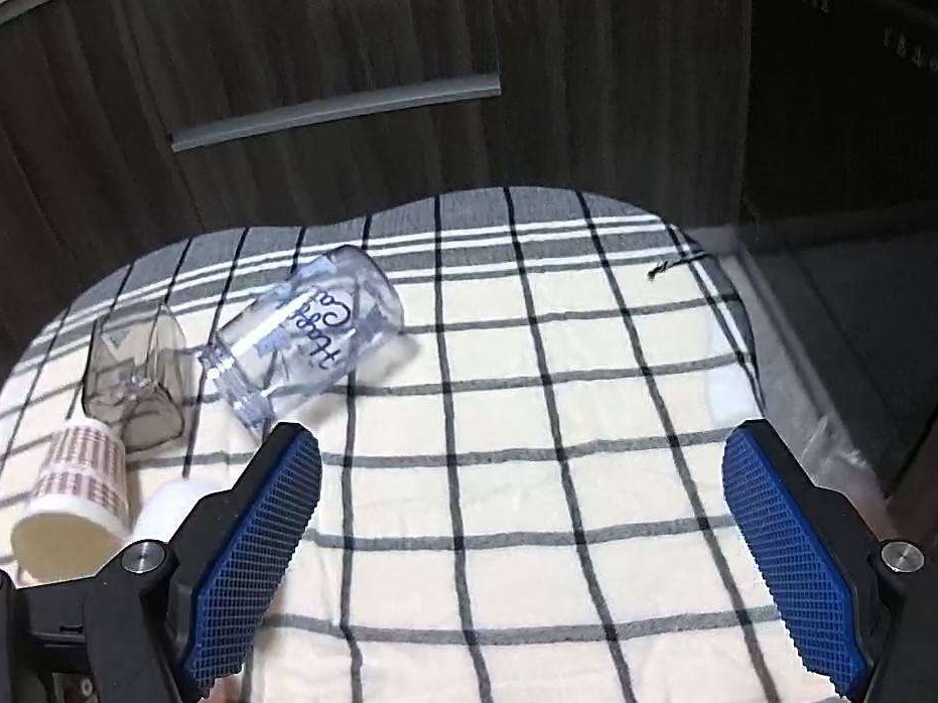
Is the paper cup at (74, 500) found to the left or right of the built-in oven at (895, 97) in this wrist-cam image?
Left.
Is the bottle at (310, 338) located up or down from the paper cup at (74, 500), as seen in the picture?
Up.
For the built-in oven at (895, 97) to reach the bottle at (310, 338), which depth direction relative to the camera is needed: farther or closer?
Closer.
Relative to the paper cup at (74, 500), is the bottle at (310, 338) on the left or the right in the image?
Right.
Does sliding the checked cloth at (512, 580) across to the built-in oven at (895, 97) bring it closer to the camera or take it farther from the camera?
Farther.
